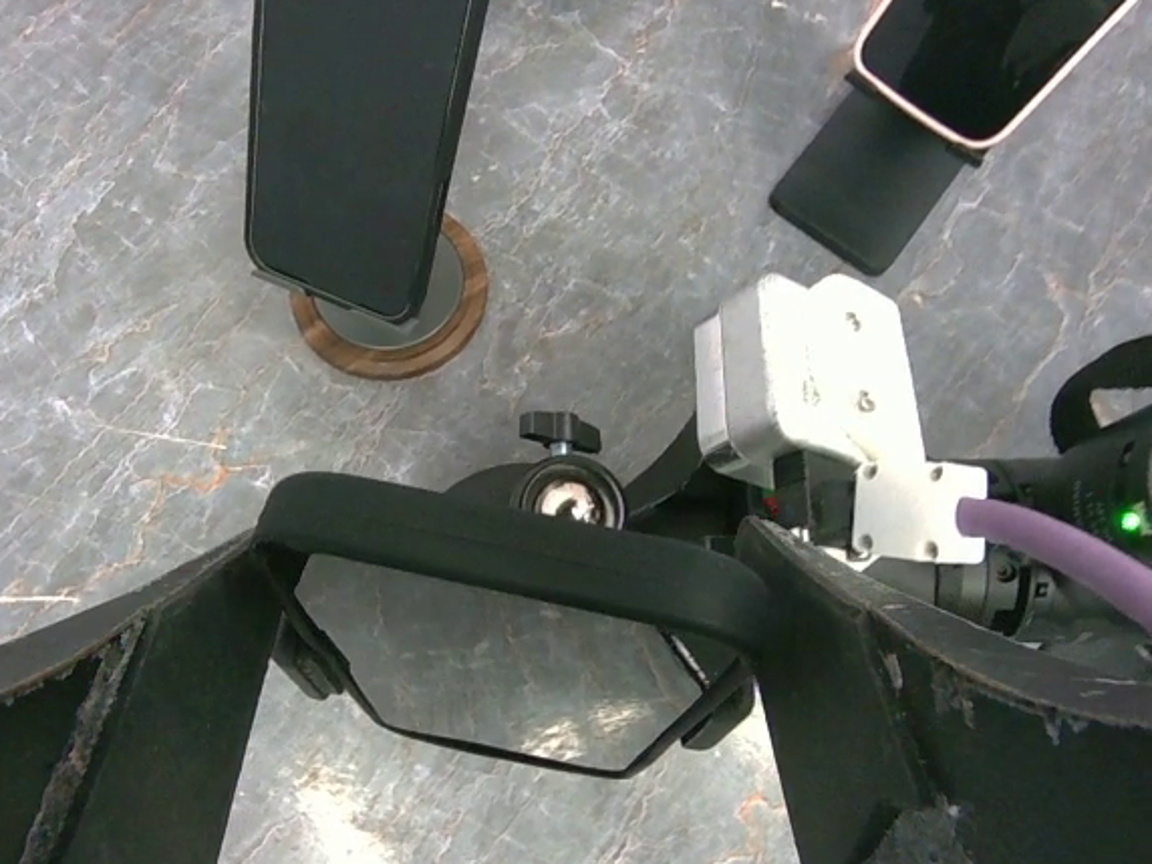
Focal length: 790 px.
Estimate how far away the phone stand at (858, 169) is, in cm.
39.8
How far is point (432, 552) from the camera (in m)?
0.113
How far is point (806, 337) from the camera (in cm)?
16.9
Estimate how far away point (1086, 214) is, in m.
0.409
